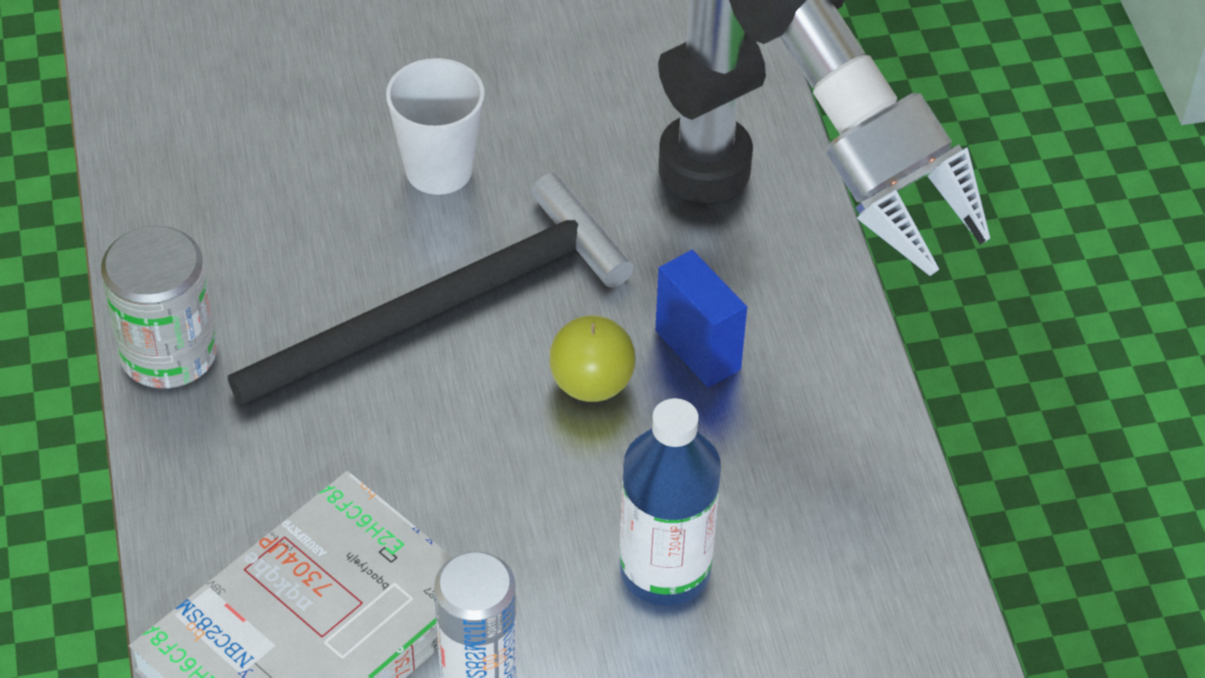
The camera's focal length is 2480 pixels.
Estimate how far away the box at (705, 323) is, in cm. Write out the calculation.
True size ~ 9.4 cm
Edge pixels: (658, 272), (741, 362)
Apparent size = sqrt((741 - 658)**2 + (362 - 272)**2) = 122 px
Depth = focal length * true size / apparent size = 2480 * 9.4 / 122 = 191.1 cm
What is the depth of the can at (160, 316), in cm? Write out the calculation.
True size ~ 12.5 cm
Edge pixels: (145, 227), (172, 387)
Apparent size = sqrt((172 - 145)**2 + (387 - 227)**2) = 162 px
Depth = focal length * true size / apparent size = 2480 * 12.5 / 162 = 191.4 cm
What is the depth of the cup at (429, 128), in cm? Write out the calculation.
True size ~ 10.7 cm
Edge pixels: (420, 189), (440, 58)
Apparent size = sqrt((440 - 420)**2 + (189 - 58)**2) = 133 px
Depth = focal length * true size / apparent size = 2480 * 10.7 / 133 = 199.5 cm
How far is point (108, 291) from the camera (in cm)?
180.5
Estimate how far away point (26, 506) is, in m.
2.713
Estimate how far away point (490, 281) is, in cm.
192.7
